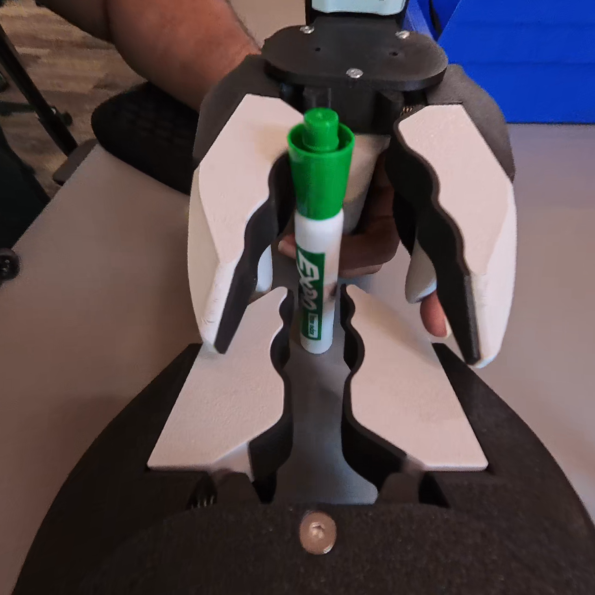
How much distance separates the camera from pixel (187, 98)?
11.0 inches
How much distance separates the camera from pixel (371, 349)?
3.6 inches
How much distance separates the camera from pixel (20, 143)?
65.4 inches
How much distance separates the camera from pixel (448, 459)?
2.4 inches
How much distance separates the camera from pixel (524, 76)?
10.3 inches
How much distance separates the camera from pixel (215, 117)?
4.4 inches
